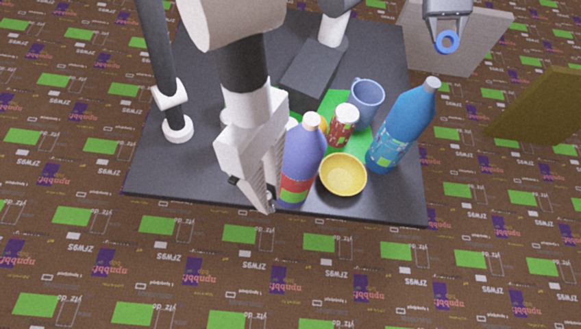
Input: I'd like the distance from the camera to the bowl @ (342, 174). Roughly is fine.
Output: 93cm
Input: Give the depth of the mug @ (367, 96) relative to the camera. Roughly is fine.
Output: 100cm
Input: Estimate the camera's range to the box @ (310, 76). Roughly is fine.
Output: 96cm
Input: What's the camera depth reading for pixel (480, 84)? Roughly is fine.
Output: 248cm
